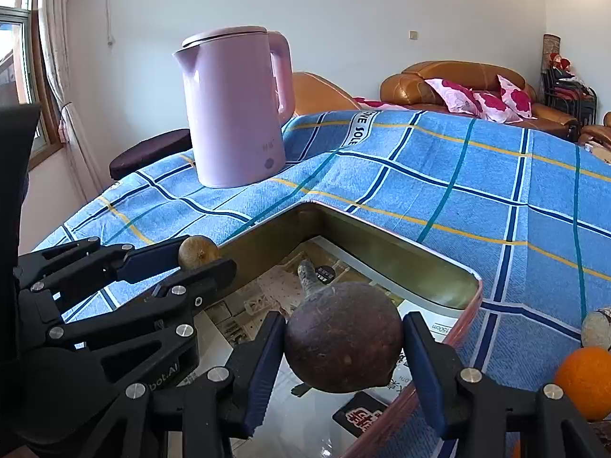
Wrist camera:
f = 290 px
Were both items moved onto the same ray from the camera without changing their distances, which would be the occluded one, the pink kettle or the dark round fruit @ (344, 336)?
The pink kettle
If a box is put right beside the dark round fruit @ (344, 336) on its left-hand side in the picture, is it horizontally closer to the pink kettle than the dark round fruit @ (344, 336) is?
Yes
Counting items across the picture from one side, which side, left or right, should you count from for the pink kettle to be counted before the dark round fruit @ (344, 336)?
Left
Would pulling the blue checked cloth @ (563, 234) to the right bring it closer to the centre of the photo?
No
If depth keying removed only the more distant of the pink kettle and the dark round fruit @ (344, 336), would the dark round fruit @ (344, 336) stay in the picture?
Yes
